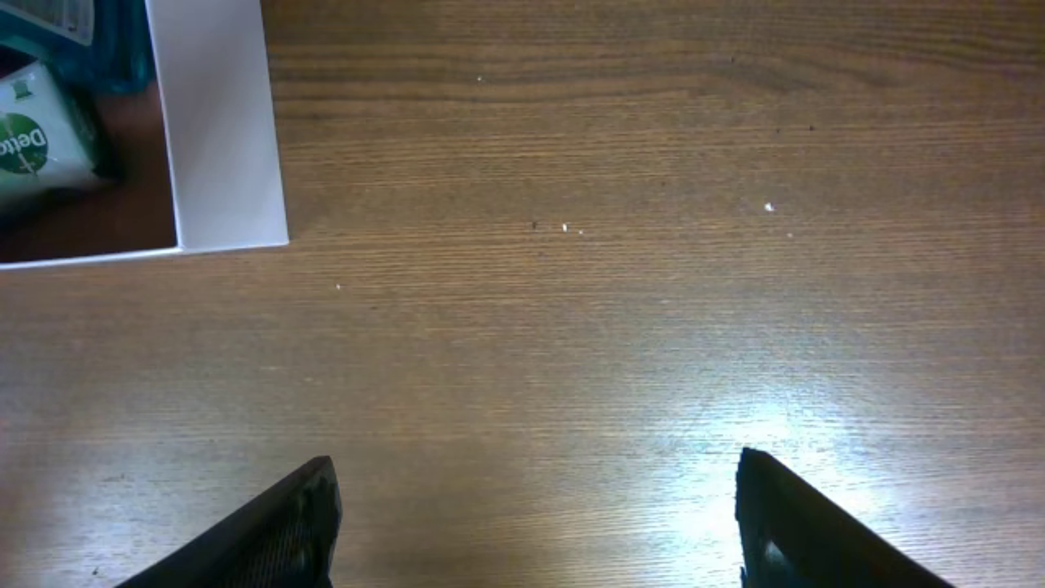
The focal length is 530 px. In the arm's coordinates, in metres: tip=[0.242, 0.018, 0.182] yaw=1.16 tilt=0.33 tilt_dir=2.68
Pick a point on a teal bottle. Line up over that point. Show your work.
Teal bottle: pixel (85, 35)
Spot straight below the gripper: (513, 321)
Offset right in the picture ≈ -0.187 m
Offset up in the picture ≈ 0.131 m
Picture right, in the arm's axes = (cos(yaw), sin(yaw)) = (cos(1.16), sin(1.16)) = (0.399, 0.917)
Picture up, in the arm's axes = (-sin(yaw), cos(yaw)) = (-0.917, 0.399)
Move = offset right × picture right + offset up × picture up = -0.187 × (0.399, 0.917) + 0.131 × (-0.917, 0.399) = (-0.195, -0.119) m
Target = tip + move = (0.242, 0.018) + (-0.195, -0.119) = (0.047, -0.101) m
Distance to move = √((-0.195)² + (-0.119)²) = 0.228 m
Lined up before the move (within 0.02 m)? 0.228 ≥ 0.02, so no
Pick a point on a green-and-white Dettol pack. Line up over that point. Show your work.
Green-and-white Dettol pack: pixel (49, 131)
Spot straight below the gripper: (513, 321)
Offset right in the picture ≈ -0.216 m
Offset up in the picture ≈ 0.092 m
Picture right, in the arm's axes = (cos(yaw), sin(yaw)) = (cos(1.16), sin(1.16)) = (0.399, 0.917)
Picture up, in the arm's axes = (-sin(yaw), cos(yaw)) = (-0.917, 0.399)
Move = offset right × picture right + offset up × picture up = -0.216 × (0.399, 0.917) + 0.092 × (-0.917, 0.399) = (-0.171, -0.161) m
Target = tip + move = (0.242, 0.018) + (-0.171, -0.161) = (0.071, -0.143) m
Distance to move = √((-0.171)² + (-0.161)²) = 0.235 m
Lined up before the move (within 0.02 m)? 0.235 ≥ 0.02, so no
